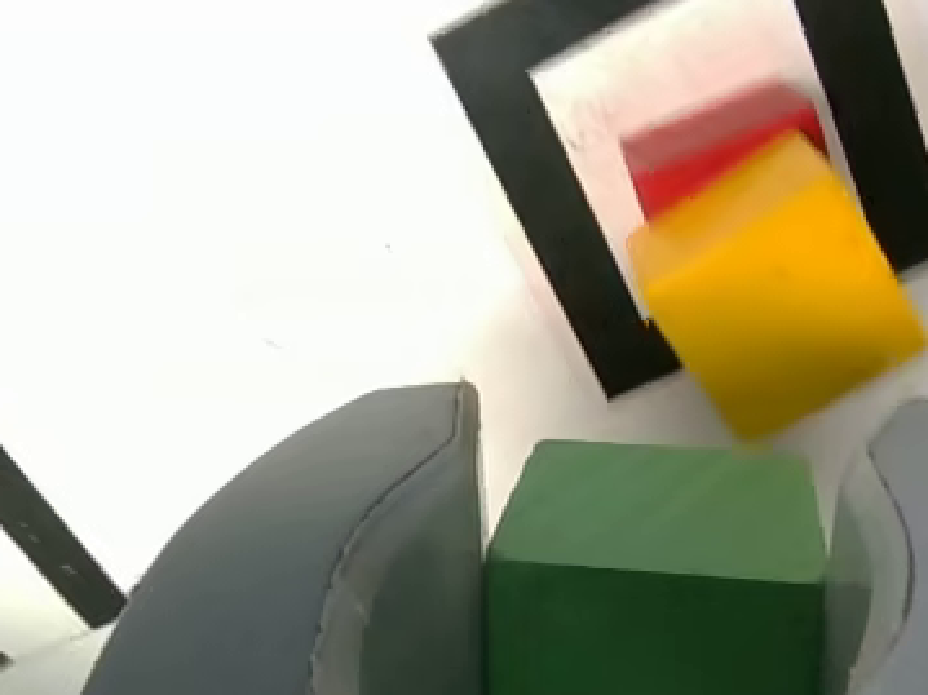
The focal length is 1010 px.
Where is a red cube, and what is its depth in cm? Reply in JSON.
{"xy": [686, 151], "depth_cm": 21.6}
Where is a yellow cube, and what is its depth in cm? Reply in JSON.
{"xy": [769, 285], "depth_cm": 18.2}
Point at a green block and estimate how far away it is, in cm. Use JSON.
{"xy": [652, 685], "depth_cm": 11.7}
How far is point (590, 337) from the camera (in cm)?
27.6
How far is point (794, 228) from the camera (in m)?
0.177
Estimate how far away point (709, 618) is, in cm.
11.2
